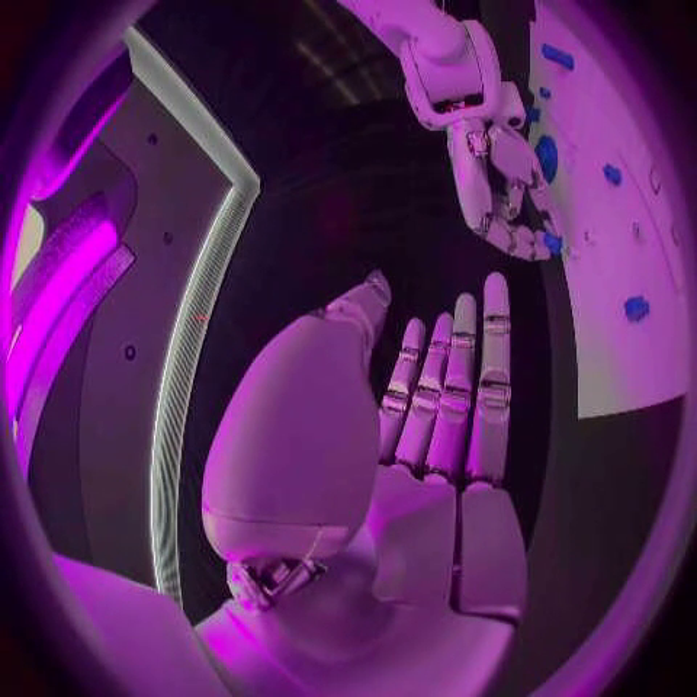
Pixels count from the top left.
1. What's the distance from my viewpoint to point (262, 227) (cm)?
Close to 116.4 cm.
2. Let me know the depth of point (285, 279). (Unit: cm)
Close to 92.7 cm.
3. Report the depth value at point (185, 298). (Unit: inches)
Its depth is about 40.6 in.
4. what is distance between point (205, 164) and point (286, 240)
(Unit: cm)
Straight line: 102.4 cm.
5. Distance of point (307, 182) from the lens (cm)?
Estimated at 109.0 cm.
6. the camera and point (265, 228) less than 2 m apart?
yes
